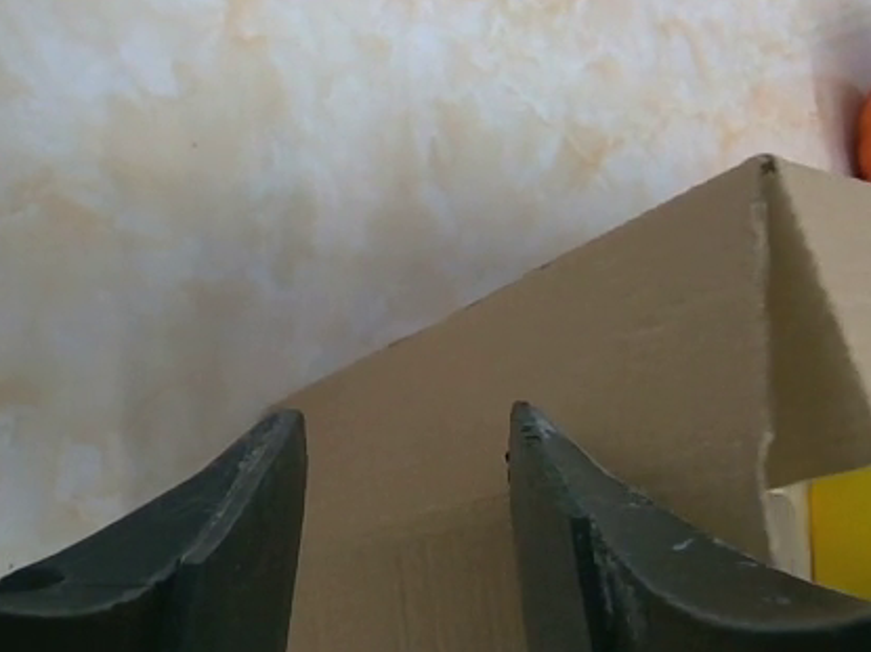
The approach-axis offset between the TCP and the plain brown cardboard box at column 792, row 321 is 1.2 centimeters.
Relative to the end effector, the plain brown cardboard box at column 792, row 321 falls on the right.
